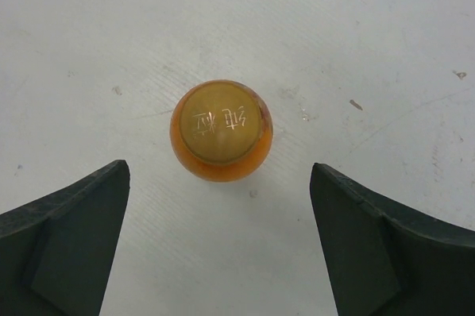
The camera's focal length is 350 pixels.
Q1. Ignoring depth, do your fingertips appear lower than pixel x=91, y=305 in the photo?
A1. no

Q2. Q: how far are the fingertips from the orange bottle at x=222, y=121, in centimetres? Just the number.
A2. 2.1

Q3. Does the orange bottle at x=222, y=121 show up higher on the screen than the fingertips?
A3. yes

